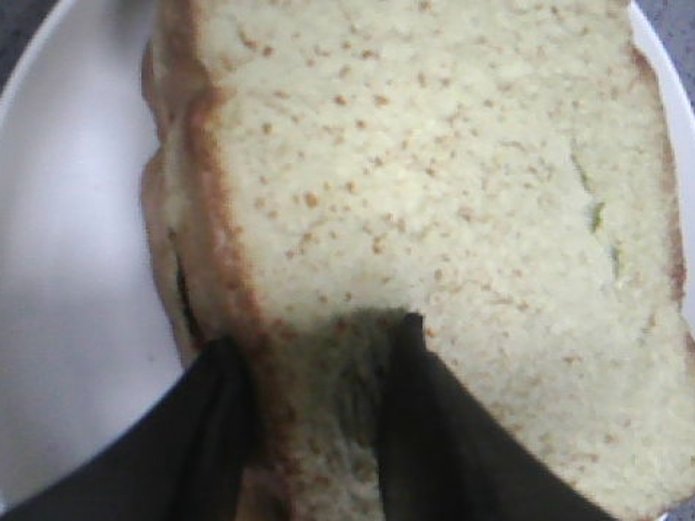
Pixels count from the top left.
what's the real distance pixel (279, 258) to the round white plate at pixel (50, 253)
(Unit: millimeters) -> approx 46 mm
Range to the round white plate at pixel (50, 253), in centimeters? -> The round white plate at pixel (50, 253) sits about 13.2 cm away.
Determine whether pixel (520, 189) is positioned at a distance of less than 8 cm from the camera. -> No.
